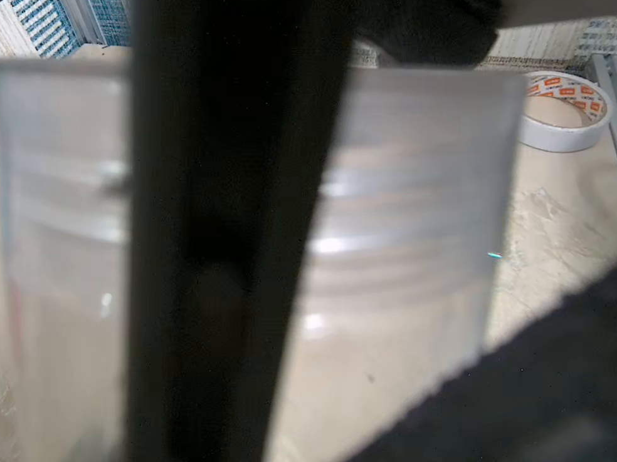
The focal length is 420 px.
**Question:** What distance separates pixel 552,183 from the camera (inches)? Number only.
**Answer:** 15.9

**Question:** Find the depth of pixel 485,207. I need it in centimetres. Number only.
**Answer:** 10.2

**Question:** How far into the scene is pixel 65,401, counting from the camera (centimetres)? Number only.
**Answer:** 5.8

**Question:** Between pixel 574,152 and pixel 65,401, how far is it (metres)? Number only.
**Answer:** 0.465

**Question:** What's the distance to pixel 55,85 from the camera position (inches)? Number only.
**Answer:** 1.8

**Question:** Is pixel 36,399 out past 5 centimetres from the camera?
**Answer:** yep

